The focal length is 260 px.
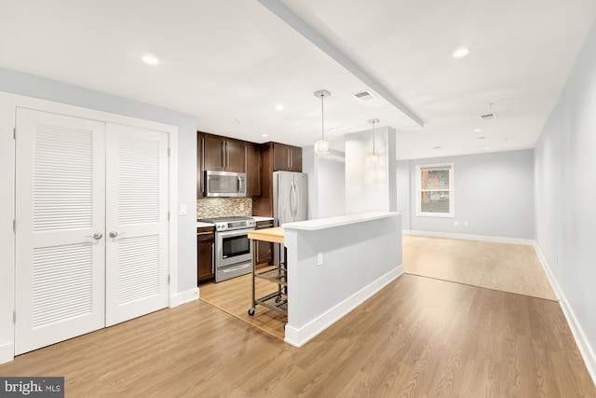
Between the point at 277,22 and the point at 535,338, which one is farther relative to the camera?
the point at 535,338

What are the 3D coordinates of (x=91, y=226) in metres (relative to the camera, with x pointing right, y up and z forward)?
(-2.06, -0.27, 2.63)

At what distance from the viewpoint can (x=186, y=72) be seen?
2287 millimetres

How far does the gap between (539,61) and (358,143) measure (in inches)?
97.5

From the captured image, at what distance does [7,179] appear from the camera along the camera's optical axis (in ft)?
7.18

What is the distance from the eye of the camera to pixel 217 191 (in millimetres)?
4477

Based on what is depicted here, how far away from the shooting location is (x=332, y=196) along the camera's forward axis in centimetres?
636

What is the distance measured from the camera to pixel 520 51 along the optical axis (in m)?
2.12

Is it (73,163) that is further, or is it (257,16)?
(73,163)

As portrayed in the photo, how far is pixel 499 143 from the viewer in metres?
5.86

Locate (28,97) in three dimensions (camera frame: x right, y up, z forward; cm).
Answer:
(-234, 88, 229)

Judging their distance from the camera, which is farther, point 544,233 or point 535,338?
point 544,233

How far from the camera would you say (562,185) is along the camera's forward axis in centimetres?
302

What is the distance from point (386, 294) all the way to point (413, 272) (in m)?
1.24

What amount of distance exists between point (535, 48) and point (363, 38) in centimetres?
141

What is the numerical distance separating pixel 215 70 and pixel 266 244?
332 centimetres

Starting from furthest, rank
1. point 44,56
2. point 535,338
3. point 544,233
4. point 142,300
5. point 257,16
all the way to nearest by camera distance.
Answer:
point 544,233 > point 142,300 > point 535,338 > point 44,56 > point 257,16

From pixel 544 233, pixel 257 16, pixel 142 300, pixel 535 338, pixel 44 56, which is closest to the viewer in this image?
pixel 257 16

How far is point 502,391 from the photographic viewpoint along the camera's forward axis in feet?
5.80

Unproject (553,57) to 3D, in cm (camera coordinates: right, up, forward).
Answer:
(215, 119, 221)

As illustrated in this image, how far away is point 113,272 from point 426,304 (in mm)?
3551

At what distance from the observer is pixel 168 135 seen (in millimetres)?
3199

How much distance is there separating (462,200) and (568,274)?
5126 mm
